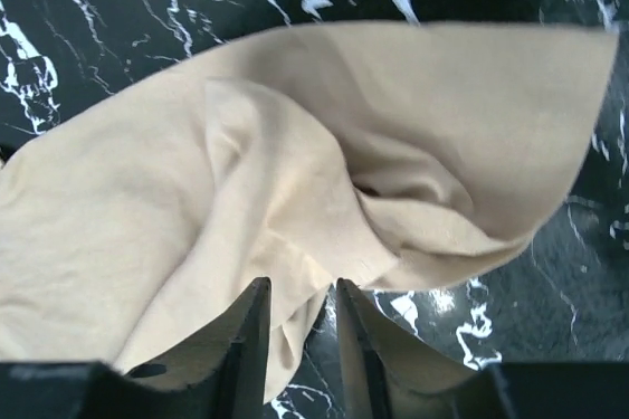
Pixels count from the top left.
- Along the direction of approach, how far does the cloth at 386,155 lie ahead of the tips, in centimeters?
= 9.6
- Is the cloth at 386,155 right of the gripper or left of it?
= right
